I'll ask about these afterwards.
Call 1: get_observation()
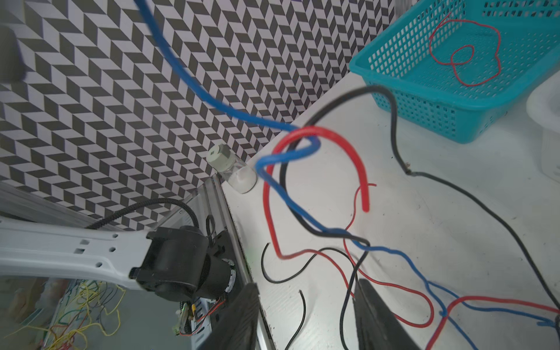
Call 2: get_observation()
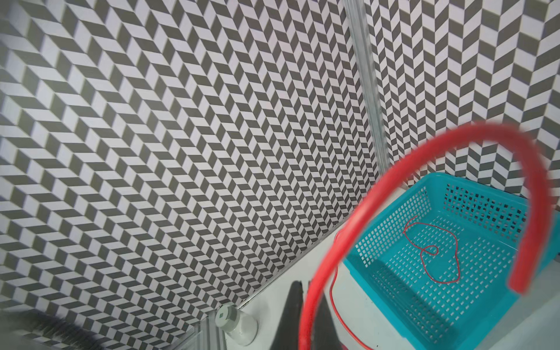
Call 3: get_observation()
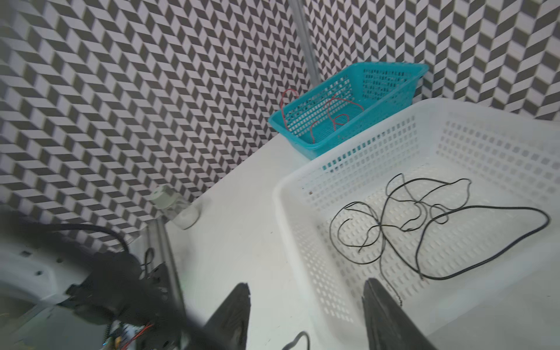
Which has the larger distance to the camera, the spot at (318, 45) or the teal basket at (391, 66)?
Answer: the spot at (318, 45)
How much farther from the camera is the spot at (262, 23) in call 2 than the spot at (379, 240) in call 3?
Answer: 6.9 cm
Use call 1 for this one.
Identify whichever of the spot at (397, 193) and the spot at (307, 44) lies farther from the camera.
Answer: the spot at (307, 44)
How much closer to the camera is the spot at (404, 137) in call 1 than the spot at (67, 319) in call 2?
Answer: 7.5 cm
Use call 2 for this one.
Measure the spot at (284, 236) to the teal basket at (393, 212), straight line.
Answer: 33.3 cm
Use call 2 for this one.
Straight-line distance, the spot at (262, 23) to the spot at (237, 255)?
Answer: 56.5 cm
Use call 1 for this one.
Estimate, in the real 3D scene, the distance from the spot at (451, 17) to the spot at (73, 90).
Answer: 81.1 cm
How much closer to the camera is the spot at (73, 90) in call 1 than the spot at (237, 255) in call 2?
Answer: 21.0 cm
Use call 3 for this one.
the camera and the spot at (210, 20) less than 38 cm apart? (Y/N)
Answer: N
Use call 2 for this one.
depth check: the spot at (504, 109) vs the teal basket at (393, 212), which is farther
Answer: the teal basket at (393, 212)
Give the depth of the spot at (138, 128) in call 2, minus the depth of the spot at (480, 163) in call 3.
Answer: 5.5 cm
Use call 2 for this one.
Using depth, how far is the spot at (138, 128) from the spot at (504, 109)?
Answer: 68.0 cm
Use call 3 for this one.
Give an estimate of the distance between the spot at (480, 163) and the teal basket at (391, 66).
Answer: 32.9 cm
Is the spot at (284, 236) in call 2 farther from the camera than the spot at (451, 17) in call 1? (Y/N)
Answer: Y
